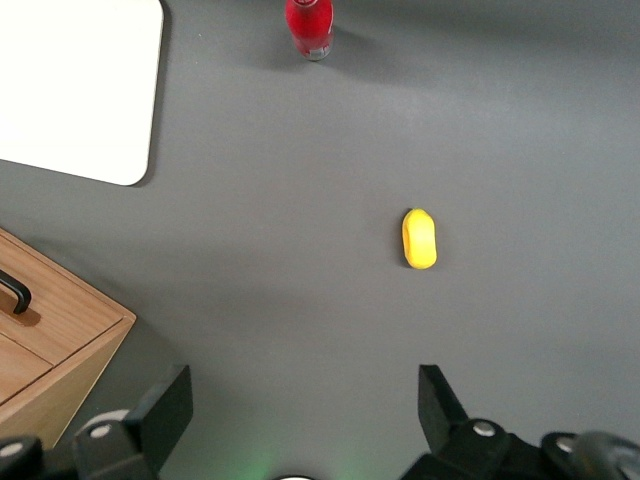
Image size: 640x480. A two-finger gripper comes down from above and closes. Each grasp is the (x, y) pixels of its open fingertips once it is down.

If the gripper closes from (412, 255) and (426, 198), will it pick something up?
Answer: No

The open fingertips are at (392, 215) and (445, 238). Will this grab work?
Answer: Yes

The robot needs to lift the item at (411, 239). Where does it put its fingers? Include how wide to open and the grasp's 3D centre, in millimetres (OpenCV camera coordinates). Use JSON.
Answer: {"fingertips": [[395, 239], [437, 235]], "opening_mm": 59, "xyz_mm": [131, -5, 550]}

